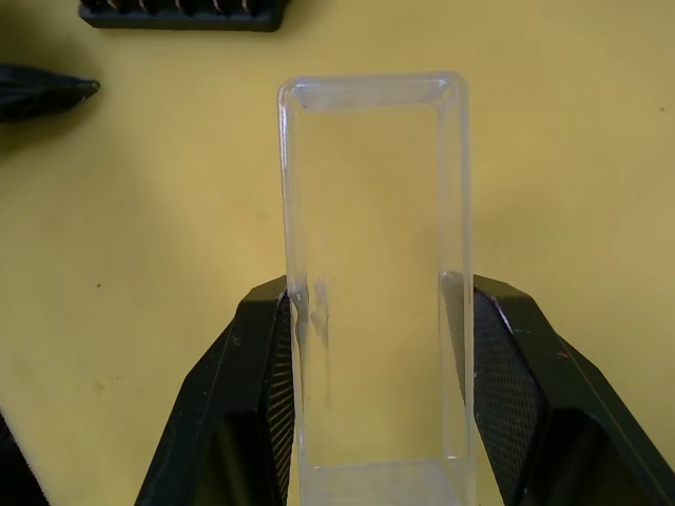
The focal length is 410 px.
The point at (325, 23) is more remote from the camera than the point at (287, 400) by 9.6 cm.
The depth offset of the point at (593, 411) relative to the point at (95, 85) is -13.0 cm.
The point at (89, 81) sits 18.7 cm from the camera.
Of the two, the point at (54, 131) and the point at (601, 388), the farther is the point at (54, 131).
